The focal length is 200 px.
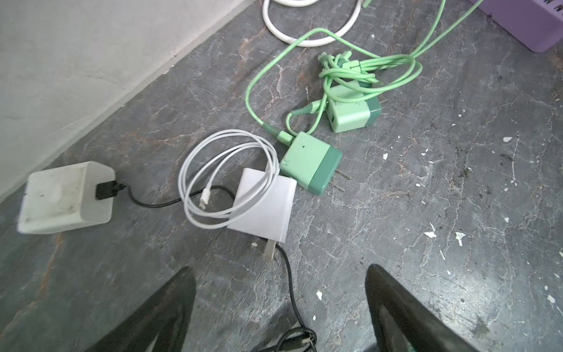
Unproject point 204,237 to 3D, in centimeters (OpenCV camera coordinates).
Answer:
(-7.4, 6.3, 18.8)

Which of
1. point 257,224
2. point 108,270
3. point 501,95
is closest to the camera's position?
point 257,224

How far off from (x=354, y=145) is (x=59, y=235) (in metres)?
0.31

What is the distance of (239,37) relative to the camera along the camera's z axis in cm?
26.2

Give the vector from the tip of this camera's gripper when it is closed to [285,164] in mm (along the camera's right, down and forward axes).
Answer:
(4, -53, 85)

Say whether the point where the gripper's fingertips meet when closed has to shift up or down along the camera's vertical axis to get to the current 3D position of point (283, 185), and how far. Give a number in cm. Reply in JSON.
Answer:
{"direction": "up", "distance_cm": 3.6}

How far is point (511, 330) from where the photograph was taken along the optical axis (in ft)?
0.50

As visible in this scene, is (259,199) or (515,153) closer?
(259,199)

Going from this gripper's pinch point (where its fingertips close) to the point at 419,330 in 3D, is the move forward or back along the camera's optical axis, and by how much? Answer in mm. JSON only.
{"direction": "back", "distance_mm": 33}

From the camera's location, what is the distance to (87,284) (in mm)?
183

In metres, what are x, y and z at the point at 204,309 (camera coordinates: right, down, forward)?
(-0.067, 0.116, 0.170)

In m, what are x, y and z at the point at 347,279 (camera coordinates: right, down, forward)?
(0.057, 0.091, 0.171)

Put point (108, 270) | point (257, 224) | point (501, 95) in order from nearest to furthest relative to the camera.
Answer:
point (257, 224) → point (108, 270) → point (501, 95)

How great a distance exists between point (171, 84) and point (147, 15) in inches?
2.95

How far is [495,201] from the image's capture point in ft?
0.59

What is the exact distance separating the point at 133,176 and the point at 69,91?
121 mm

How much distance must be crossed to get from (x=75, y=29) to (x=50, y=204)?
0.16 metres

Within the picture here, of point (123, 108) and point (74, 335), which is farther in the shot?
point (123, 108)

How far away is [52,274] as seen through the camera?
0.615 feet

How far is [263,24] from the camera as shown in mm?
266

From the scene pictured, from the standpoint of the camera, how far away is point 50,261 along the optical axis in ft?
0.63

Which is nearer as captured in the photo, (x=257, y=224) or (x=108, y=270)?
(x=257, y=224)

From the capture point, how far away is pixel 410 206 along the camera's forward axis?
0.18 m

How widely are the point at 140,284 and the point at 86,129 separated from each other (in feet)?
0.62

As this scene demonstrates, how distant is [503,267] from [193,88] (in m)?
0.35

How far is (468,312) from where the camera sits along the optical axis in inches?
6.22

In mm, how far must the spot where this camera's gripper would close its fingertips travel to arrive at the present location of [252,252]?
95
